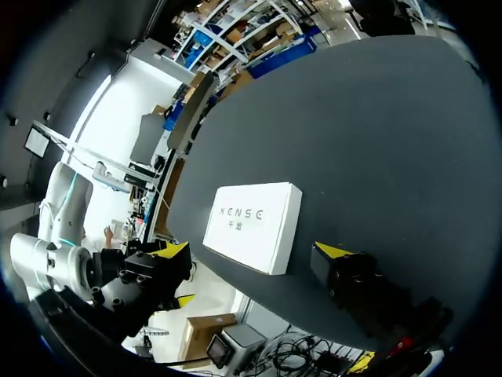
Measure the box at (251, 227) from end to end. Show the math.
Actual size ~ 13.5 cm
Opposite edges: (242, 264), (262, 184)
Size in pixels = sqrt((262 - 242)**2 + (264 - 184)**2) = 82 px
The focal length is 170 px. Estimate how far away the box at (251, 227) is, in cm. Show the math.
Depth = focal length * actual size / size in pixels = 170 * 13.5 / 82 = 28.0 cm
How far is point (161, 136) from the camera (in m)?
2.592
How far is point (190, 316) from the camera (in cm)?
149.4
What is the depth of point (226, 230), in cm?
29.8
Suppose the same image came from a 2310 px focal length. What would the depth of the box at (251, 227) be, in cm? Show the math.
Depth = focal length * actual size / size in pixels = 2310 * 13.5 / 82 = 380.3 cm
